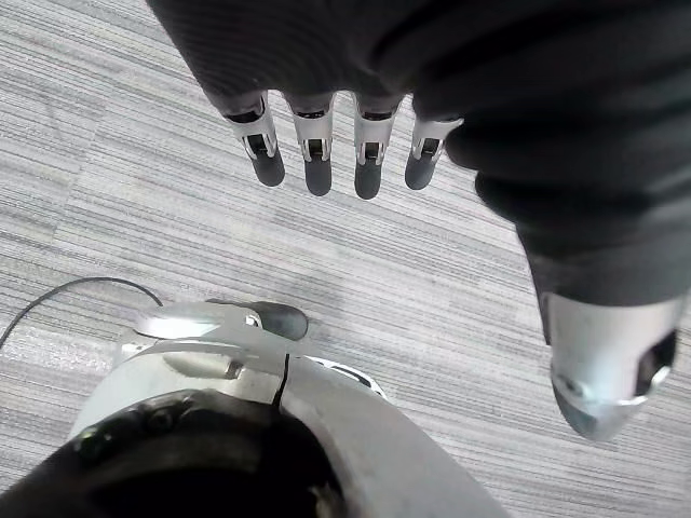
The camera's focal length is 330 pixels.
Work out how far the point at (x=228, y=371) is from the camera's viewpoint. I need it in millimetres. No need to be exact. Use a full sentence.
In camera coordinates, the point at (x=228, y=371) has a depth of 154 mm.
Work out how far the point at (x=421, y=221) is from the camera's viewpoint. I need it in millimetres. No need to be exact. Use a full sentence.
In camera coordinates, the point at (x=421, y=221) has a depth of 633 mm.
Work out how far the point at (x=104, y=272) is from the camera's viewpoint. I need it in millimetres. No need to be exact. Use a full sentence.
In camera coordinates, the point at (x=104, y=272) has a depth of 533 mm.
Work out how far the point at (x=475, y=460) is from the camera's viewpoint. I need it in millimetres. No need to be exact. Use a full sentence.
In camera coordinates, the point at (x=475, y=460) has a depth of 638 mm.
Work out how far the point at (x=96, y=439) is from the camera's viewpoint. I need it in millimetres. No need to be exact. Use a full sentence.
In camera coordinates, the point at (x=96, y=439) has a depth of 115 mm.
